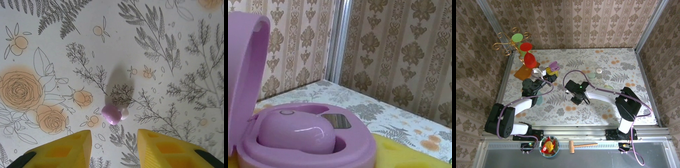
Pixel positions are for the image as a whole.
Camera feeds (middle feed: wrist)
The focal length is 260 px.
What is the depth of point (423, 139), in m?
0.609
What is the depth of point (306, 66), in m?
0.851
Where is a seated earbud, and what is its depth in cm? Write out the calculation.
Pixel: (298, 135)
Opposite edges: (260, 125), (335, 136)
Apparent size = √((335 - 260)² + (136 - 125)²) = 76 px
True size ≈ 2.1 cm
Depth = focal length × true size / apparent size = 260 × 2.1 / 76 = 7.2 cm
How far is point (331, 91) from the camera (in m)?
0.823
